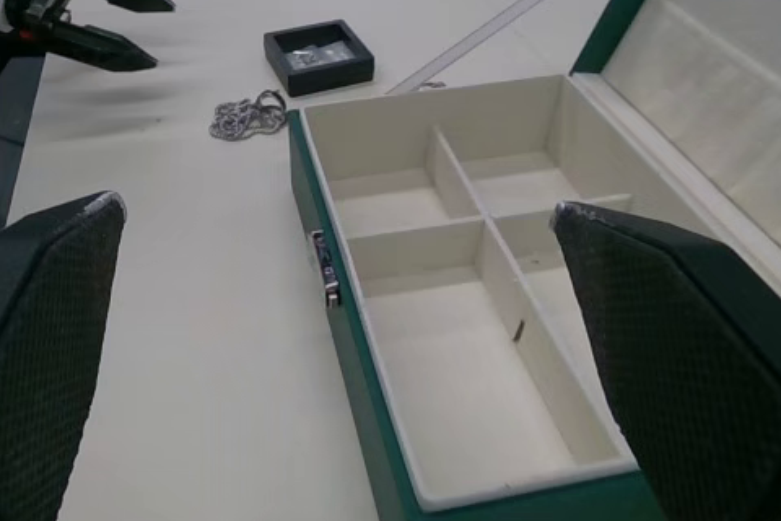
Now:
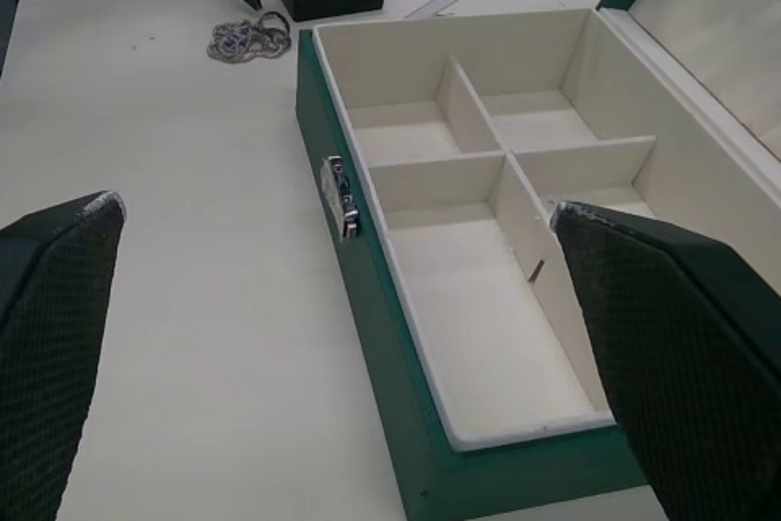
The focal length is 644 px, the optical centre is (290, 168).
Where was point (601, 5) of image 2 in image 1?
[573, 71]
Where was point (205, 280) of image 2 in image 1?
[205, 351]
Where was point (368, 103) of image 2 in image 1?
[358, 173]
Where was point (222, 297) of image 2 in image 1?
[220, 366]
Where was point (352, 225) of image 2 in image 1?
[333, 296]
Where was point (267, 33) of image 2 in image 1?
[265, 110]
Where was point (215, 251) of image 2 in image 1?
[214, 322]
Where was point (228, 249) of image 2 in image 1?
[226, 320]
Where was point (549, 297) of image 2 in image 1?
[532, 354]
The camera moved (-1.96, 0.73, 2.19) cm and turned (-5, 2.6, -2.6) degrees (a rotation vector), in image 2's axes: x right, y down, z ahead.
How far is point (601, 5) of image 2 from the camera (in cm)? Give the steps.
Match in image 1: (573, 71)
Lens distortion: small
Corrected for the turn = (573, 71) rotated by (5, -2.6, 2.6) degrees = (548, 27)
Disparity in x = 548 − 601 = -53 px
Pixels from centre = 548 − 290 = 258 px
Depth = (focal length × move right − pixels from centre × move ahead) / disparity = (644 × (-1.96) − 258 × 2.19) / (-53) = (-1262.24 − 565.02) / (-53) = -1827.26 / (-53) = 34.5 cm
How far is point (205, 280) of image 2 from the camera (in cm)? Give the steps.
Match in image 1: (205, 351)
Lens distortion: small
Corrected for the turn = (205, 351) rotated by (5, -2.6, 2.6) degrees = (170, 288)
Disparity in x = 170 − 205 = -35 px
Pixels from centre = 170 − 290 = -120 px
Depth = (focal length × move right − pixels from centre × move ahead) / disparity = (644 × (-1.96) − (-120) × 2.19) / (-35) = (-1262.24 − (-262.8)) / (-35) = -999.44 / (-35) = 28.6 cm
